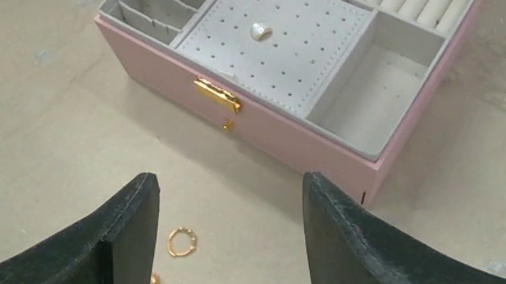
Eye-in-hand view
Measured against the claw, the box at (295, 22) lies right.
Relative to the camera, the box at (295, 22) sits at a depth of 0.346 m.
